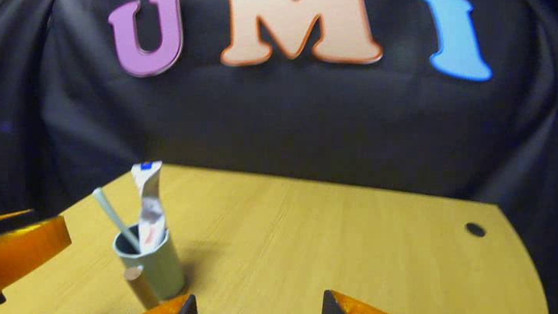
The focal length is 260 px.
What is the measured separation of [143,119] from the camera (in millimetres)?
636

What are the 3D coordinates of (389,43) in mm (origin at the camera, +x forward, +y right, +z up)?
(486, 260, 313)

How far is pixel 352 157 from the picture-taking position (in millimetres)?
608

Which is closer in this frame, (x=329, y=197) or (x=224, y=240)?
(x=224, y=240)

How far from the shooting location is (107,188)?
0.660 meters

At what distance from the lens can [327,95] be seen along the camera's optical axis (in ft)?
1.826

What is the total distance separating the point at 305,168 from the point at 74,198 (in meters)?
0.960

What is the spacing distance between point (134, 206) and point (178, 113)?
302 millimetres

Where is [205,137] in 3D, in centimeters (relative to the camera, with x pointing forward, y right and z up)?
(64.3, -19.3, 6.4)

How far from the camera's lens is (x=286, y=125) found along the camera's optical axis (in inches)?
23.81

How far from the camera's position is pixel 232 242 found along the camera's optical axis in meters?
0.443

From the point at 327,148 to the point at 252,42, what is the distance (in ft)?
1.127

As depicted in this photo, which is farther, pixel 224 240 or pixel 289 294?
pixel 224 240

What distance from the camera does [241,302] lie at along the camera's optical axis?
29.8 cm

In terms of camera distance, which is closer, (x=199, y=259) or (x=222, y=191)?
(x=199, y=259)

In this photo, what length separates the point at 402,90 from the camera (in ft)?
1.703

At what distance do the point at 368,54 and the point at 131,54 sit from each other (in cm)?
58.5
